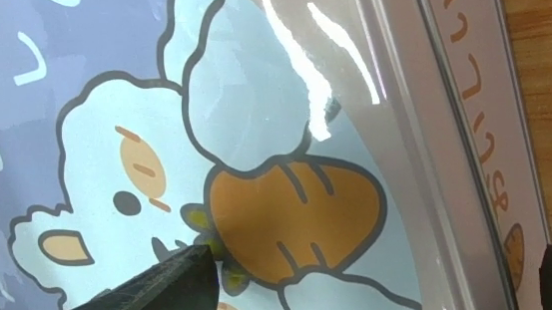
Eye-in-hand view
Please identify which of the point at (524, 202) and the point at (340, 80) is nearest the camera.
point at (340, 80)

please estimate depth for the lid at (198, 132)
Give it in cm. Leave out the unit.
14.1

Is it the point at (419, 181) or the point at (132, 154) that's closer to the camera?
point at (419, 181)

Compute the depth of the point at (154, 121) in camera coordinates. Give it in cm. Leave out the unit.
14.8

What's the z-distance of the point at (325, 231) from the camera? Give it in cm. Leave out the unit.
12.9

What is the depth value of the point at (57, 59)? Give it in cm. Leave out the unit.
15.9

